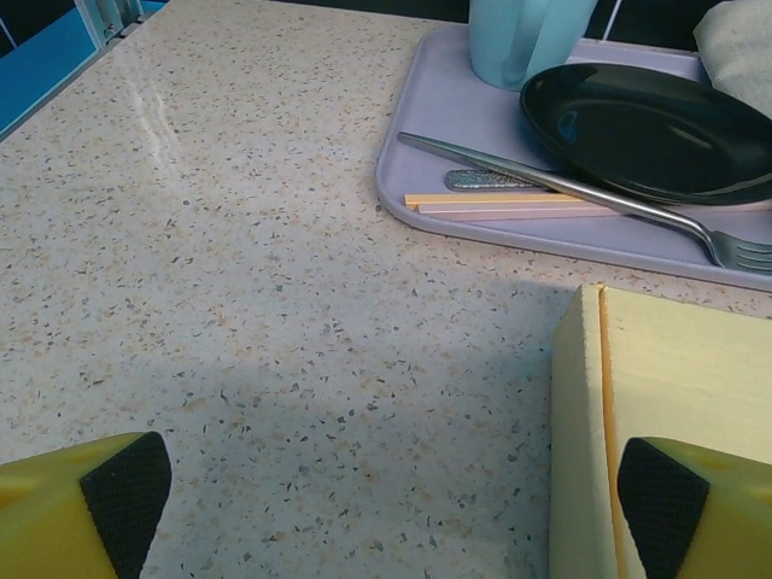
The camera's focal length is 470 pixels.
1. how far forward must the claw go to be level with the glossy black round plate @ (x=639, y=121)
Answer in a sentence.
The forward distance from the fingertips along the gripper's pointing direction to the glossy black round plate @ (x=639, y=121) is 23 centimetres.
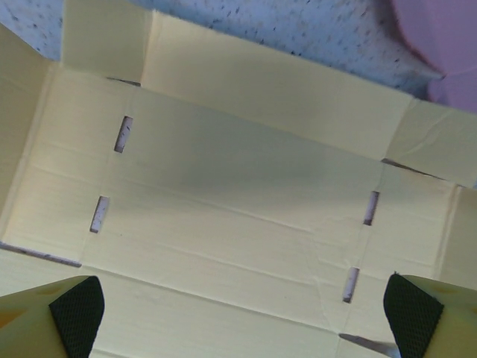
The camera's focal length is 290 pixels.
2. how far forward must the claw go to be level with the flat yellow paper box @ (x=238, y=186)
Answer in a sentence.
The forward distance from the fingertips along the gripper's pointing direction to the flat yellow paper box @ (x=238, y=186) is 8 centimetres.
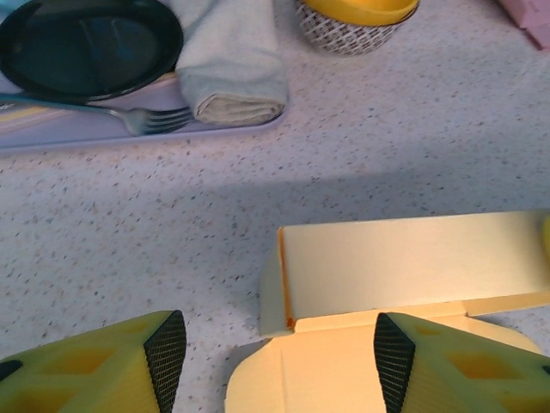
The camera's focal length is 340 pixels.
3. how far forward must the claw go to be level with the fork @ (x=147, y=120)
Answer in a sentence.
The forward distance from the fingertips along the gripper's pointing direction to the fork @ (x=147, y=120) is 20 centimetres.
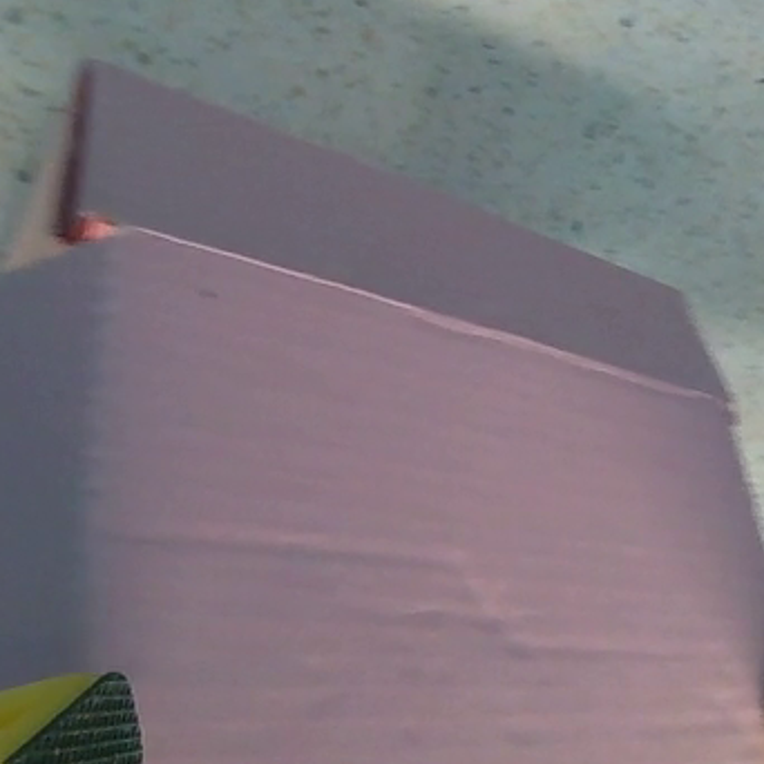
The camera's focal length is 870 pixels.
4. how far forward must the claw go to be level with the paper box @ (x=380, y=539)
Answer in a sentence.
The forward distance from the fingertips along the gripper's pointing direction to the paper box @ (x=380, y=539) is 4 centimetres.
